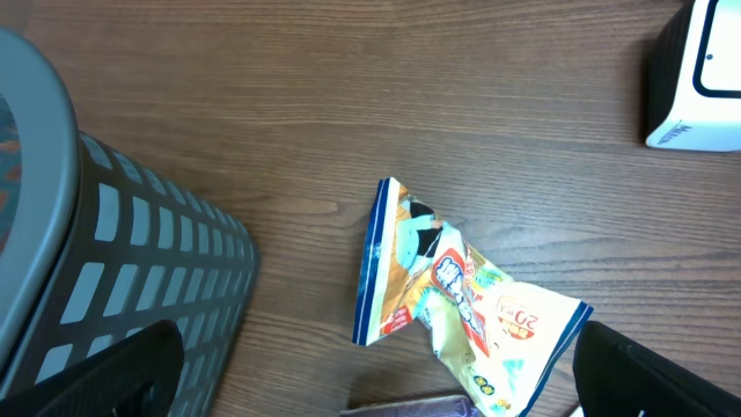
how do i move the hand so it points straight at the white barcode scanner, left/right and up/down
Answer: right by 25.9 cm / up by 4.9 cm
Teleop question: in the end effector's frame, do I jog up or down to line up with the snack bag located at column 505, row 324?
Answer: down
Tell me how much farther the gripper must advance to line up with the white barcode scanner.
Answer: 25.0 cm
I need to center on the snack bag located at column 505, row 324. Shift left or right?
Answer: right
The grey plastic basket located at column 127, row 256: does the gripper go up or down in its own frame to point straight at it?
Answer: down
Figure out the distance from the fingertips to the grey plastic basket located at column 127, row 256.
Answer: 15.0 cm
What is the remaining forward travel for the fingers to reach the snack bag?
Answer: 17.0 cm
